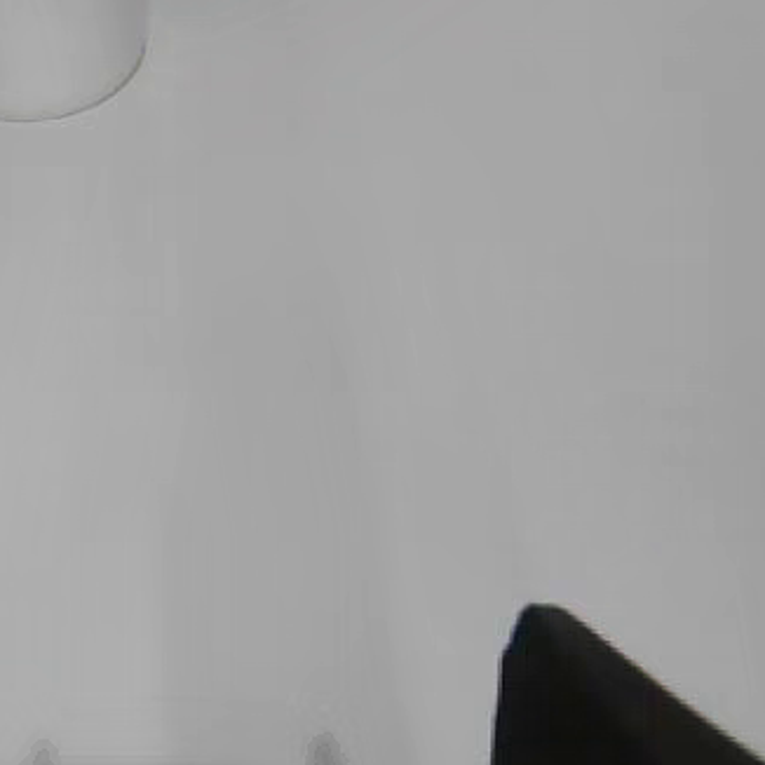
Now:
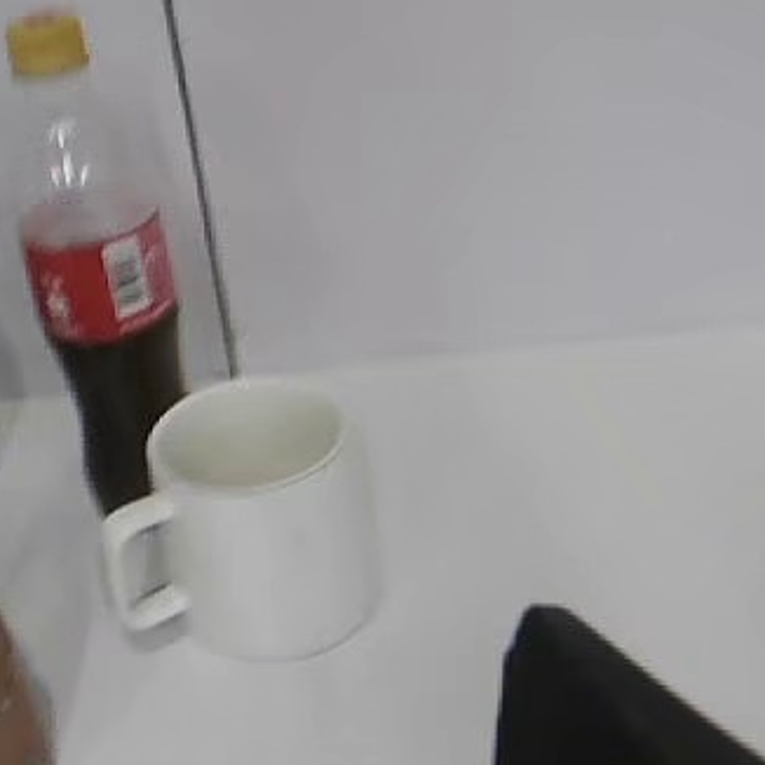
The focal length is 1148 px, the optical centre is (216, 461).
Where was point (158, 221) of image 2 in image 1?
out of view
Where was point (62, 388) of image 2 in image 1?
out of view
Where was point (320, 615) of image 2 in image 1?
[77, 67]
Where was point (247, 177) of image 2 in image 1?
out of view
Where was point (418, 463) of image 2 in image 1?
out of view
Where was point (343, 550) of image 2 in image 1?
out of view
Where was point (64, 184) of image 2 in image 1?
out of view
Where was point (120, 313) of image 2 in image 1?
out of view
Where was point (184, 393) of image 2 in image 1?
out of view
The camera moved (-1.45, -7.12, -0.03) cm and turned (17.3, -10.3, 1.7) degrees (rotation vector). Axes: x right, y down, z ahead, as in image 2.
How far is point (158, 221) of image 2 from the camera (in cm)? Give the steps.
In image 1: out of view, so can't triangulate
Estimated depth ≈ 47.1 cm
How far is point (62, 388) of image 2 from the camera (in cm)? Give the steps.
In image 1: out of view, so can't triangulate
Estimated depth ≈ 66.1 cm
